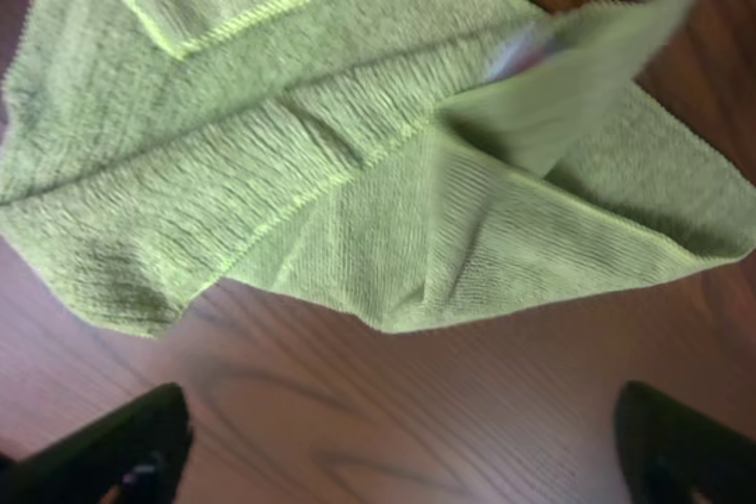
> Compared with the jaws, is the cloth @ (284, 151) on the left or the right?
Left.
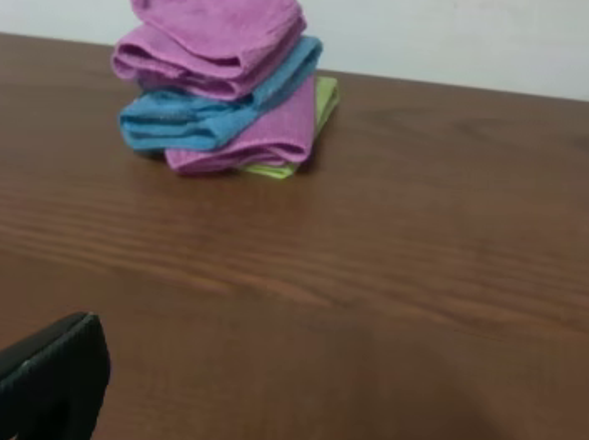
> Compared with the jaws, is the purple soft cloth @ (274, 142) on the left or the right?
Left.
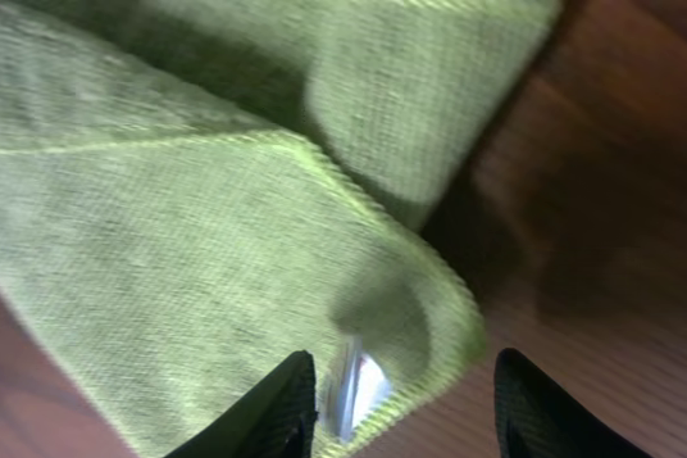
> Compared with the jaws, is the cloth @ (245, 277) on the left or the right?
Left.
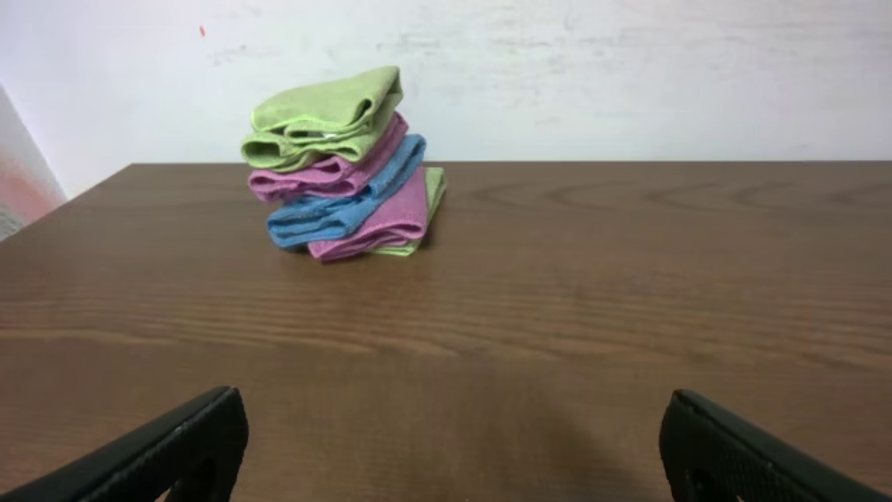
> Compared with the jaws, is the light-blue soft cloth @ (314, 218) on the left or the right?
Left.
